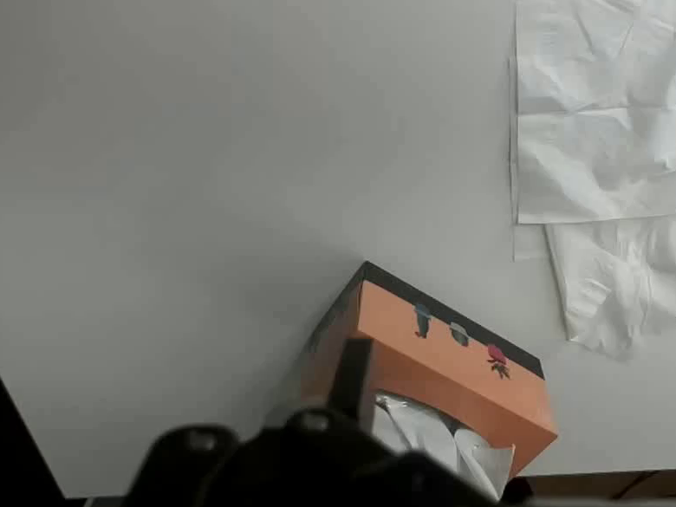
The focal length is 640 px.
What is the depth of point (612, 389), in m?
0.773
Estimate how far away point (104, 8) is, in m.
0.520
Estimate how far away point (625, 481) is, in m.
0.984
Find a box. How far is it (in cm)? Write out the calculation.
Position in the image: (446, 362)
Edges: (321, 320), (545, 447)
Size in the image = √((545 - 321)² + (447 - 320)²) = 257 px
Physical size ≈ 26.1 cm
Distance from the camera = focal length × physical size / size in the image = 640 × 26.1 / 257 = 65.0 cm
